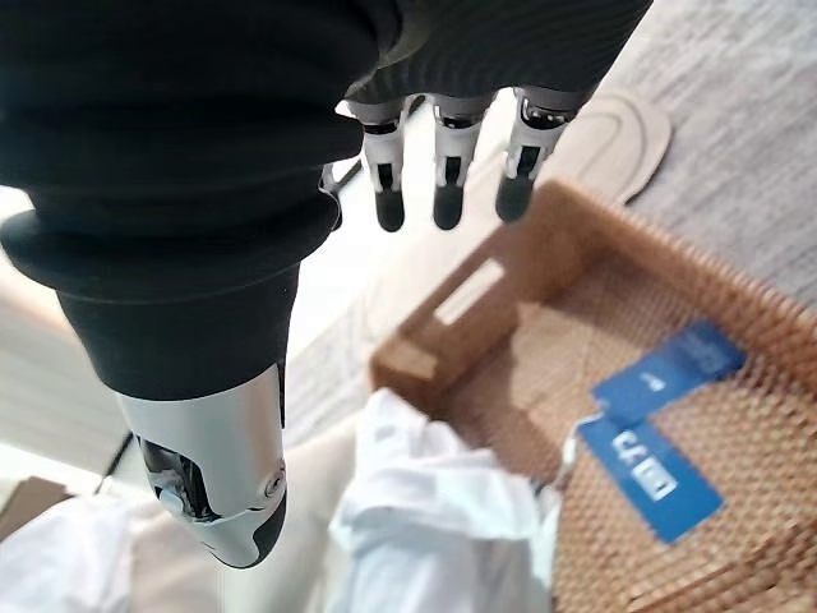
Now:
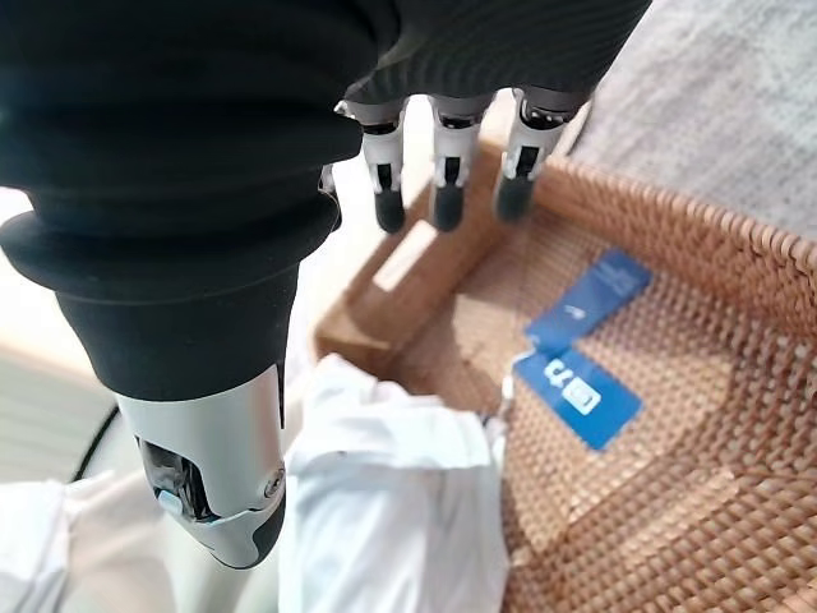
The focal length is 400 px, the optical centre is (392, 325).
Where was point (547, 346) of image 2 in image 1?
[617, 414]
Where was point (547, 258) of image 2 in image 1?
[624, 314]
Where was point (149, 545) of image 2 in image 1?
[207, 579]
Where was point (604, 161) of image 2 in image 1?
[683, 203]
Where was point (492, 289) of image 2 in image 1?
[558, 336]
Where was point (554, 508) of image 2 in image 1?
[612, 594]
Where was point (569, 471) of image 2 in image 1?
[633, 558]
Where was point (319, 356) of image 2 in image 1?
[373, 388]
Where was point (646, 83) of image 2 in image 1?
[735, 123]
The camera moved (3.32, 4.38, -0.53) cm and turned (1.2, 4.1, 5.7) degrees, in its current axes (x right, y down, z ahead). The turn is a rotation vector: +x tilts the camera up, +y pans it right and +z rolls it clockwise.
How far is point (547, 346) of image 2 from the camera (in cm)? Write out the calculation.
In image 1: (617, 414)
Lens distortion: small
Corrected for the turn = (617, 414) rotated by (-1.2, -4.1, -5.7) degrees = (589, 399)
Disparity in y = 399 - 346 = 53 px
Pixels from centre = 399 - 325 = 74 px
Depth = (focal length * move down - pixels from centre * move ahead) / disparity = (400 * 4.38 - 74 * (-0.53)) / 53 = (1752 - (-39.22)) / 53 = 1791.22 / 53 = 33.8 cm
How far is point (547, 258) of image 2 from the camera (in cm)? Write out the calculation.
In image 1: (624, 314)
Lens distortion: small
Corrected for the turn = (624, 314) rotated by (-1.2, -4.1, -5.7) degrees = (585, 302)
Disparity in y = 302 - 258 = 44 px
Pixels from centre = 302 - 325 = -23 px
Depth = (focal length * move down - pixels from centre * move ahead) / disparity = (400 * 4.38 - (-23) * (-0.53)) / 44 = (1752 - 12.19) / 44 = 1739.81 / 44 = 39.5 cm
